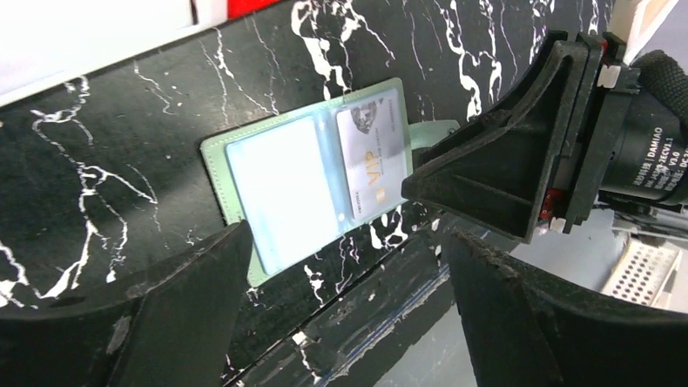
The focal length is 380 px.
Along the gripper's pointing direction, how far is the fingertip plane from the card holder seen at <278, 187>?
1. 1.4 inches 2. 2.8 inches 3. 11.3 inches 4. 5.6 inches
2

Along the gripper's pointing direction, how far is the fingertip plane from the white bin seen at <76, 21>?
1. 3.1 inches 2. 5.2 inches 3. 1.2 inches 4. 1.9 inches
4

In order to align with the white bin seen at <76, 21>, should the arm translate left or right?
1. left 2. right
1

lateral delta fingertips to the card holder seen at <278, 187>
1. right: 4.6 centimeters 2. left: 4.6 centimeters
2

